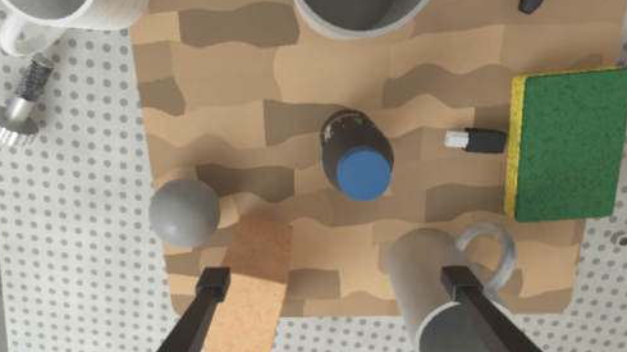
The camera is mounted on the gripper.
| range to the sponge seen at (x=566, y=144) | 32 cm |
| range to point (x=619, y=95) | 31 cm |
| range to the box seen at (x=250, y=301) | 28 cm |
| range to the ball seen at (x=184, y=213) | 31 cm |
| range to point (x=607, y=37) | 33 cm |
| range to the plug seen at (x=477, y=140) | 33 cm |
